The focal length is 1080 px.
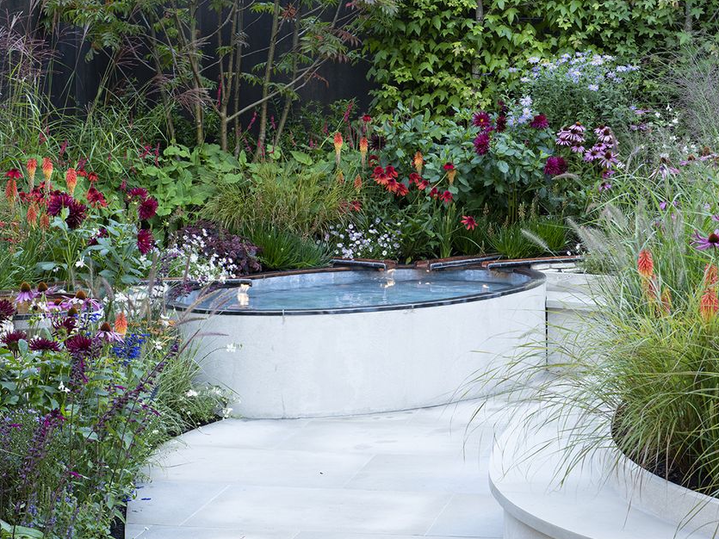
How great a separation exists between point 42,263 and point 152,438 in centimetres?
102

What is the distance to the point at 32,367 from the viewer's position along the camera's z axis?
10.0 ft

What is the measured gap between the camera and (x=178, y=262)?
5.91 meters

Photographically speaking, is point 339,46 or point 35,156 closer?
point 35,156

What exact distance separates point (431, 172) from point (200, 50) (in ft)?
9.44

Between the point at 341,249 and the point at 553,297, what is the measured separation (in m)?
1.56

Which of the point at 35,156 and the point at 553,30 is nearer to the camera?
the point at 35,156

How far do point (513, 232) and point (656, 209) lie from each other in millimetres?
2182

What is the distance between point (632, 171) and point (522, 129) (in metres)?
1.01

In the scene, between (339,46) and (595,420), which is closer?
(595,420)

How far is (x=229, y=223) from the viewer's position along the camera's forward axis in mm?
7008

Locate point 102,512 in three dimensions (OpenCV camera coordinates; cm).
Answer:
(-71, 67, 299)

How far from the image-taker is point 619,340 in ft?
9.60

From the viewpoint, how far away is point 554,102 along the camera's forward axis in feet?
26.0

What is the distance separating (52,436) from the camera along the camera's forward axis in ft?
9.48

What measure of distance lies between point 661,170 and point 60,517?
133 inches

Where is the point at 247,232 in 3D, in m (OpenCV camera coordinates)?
(-0.72, -0.24, 6.98)

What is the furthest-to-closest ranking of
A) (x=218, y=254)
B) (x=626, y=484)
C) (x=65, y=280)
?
(x=218, y=254)
(x=65, y=280)
(x=626, y=484)

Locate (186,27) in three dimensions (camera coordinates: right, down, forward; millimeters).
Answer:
(-1471, -2055, 9246)

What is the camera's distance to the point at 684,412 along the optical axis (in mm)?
2709

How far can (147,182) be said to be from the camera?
7610mm

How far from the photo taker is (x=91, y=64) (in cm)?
920

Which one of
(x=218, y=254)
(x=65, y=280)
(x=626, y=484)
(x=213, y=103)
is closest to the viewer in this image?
(x=626, y=484)
